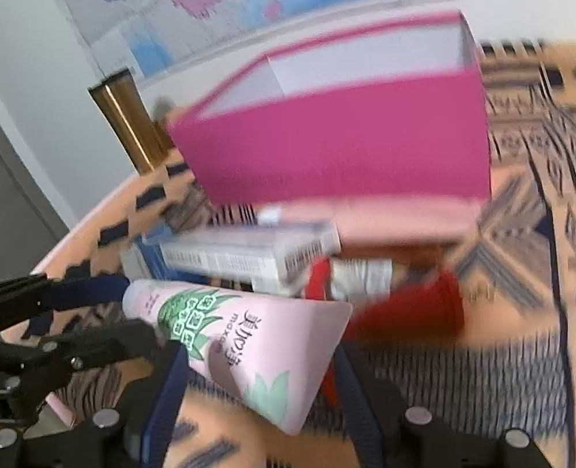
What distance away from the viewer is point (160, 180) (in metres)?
0.544

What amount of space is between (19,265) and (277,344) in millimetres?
1503

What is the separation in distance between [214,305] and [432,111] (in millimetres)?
187

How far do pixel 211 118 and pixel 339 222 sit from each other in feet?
0.507

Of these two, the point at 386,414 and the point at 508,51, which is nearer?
the point at 386,414

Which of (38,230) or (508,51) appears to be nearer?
(508,51)

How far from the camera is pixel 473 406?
138 mm

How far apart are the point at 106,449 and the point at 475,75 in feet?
0.831

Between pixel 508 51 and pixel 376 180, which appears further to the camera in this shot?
pixel 508 51

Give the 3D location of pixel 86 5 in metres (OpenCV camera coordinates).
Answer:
(-0.446, -0.544, 0.597)

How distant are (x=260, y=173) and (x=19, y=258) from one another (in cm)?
135.9

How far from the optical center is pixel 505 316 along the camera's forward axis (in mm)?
169

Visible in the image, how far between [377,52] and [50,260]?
1.868 ft

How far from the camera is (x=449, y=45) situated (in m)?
0.367

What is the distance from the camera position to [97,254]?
0.415 m

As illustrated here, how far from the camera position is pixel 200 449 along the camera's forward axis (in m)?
0.168

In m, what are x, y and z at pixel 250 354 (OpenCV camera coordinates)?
(-0.014, 0.045, 0.128)

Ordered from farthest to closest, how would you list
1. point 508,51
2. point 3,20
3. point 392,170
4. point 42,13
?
point 3,20 → point 42,13 → point 508,51 → point 392,170

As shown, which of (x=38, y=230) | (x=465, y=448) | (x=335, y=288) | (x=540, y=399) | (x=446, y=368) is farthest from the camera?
(x=38, y=230)

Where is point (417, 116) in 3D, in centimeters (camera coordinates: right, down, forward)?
(9.1, -8.2, 22.7)

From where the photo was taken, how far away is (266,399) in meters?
0.118

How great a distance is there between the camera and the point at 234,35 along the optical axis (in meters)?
0.546

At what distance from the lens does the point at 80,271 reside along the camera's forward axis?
39.6cm
